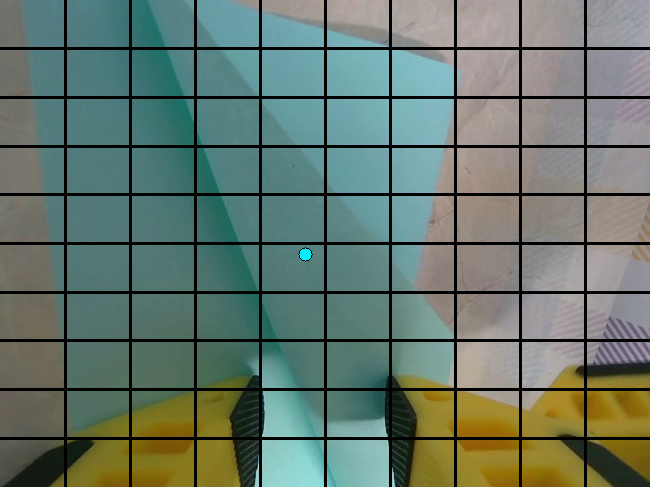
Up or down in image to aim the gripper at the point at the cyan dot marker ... up
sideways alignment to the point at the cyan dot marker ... 4mm to the left
